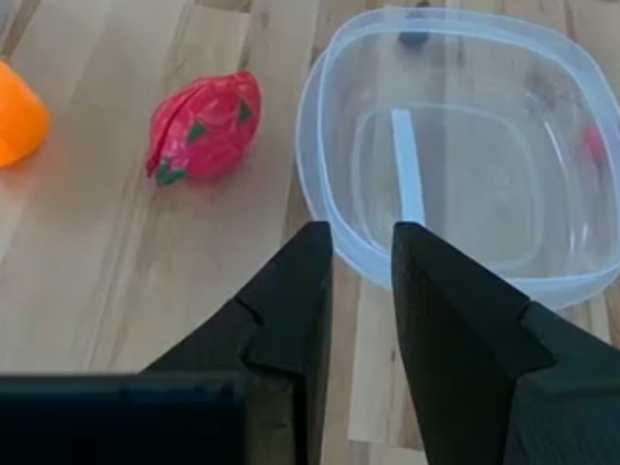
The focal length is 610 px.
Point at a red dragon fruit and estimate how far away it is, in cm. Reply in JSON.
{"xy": [208, 116], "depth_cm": 30.3}
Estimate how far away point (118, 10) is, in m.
0.39
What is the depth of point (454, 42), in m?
0.41
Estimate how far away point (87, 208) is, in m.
0.32
